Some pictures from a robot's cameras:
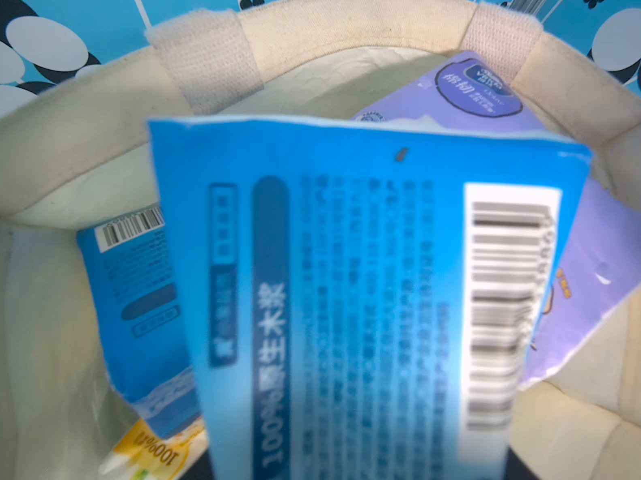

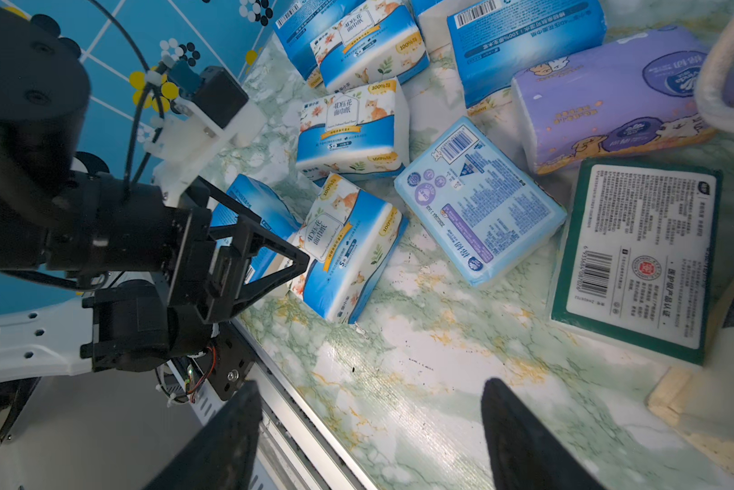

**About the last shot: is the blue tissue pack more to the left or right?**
Right

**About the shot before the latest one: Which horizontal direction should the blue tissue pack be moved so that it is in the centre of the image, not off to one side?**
Right

